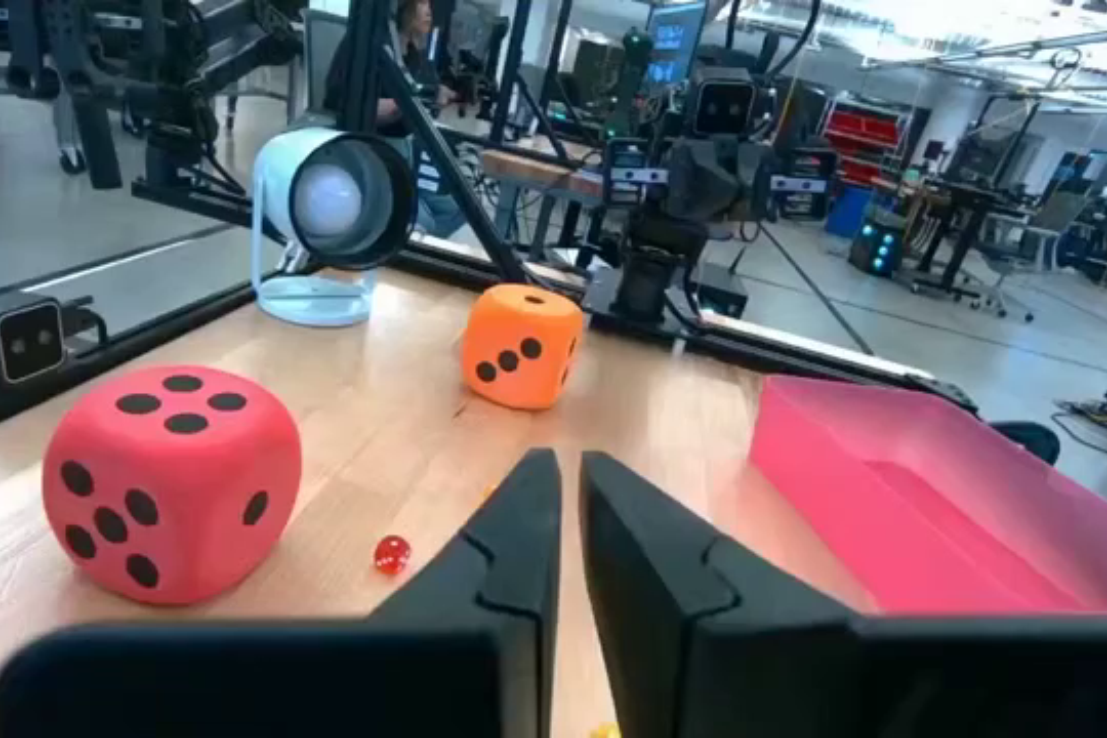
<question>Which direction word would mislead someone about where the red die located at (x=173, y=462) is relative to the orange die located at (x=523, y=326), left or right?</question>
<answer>Right</answer>
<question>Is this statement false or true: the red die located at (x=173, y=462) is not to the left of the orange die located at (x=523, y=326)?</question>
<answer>False</answer>
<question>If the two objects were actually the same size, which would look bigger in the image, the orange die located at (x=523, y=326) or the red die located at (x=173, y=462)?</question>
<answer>The red die</answer>
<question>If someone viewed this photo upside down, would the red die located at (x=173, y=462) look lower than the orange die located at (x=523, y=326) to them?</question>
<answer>No</answer>
